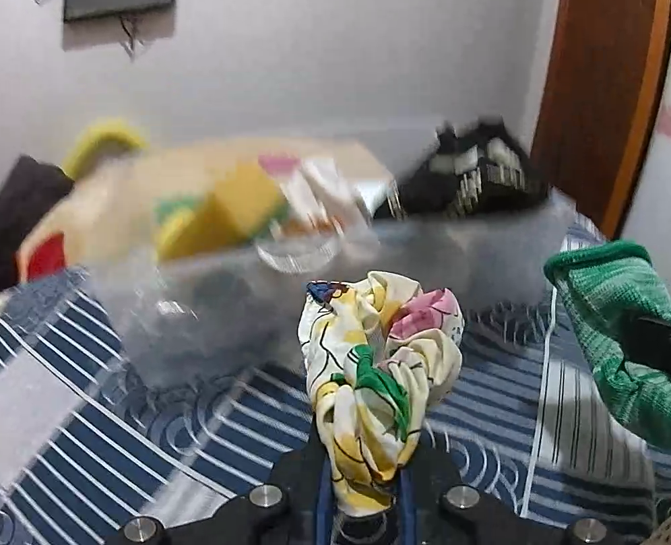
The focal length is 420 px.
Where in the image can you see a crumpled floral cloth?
(380, 364)

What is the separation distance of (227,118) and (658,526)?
1623mm

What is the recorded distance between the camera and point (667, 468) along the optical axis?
0.493ft

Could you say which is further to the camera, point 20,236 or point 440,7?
point 440,7

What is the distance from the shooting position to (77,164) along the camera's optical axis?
49.60 inches

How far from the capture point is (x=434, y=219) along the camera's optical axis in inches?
7.28

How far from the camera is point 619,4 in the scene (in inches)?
52.76

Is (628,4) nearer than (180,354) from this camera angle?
No

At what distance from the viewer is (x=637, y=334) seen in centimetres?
12.6

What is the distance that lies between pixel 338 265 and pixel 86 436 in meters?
0.151

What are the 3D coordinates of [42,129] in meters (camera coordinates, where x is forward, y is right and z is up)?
(1.142, -1.048, 0.535)

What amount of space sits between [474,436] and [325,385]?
109 mm

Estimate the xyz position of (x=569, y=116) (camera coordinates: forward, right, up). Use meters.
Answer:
(1.818, 1.199, 0.851)

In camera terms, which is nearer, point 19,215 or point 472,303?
point 472,303

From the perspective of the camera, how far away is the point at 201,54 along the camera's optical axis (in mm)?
1294

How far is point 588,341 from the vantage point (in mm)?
143

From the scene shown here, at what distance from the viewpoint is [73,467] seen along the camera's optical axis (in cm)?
15.2

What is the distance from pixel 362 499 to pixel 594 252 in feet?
0.449
